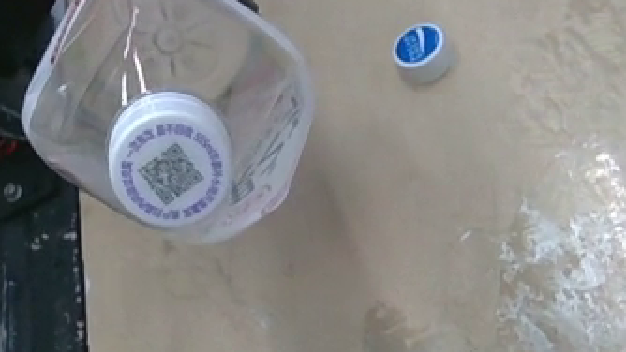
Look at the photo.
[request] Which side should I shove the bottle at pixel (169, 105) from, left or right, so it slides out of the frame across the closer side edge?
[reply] right
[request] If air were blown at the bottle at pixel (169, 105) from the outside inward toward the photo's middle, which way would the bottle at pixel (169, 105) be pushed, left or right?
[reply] right
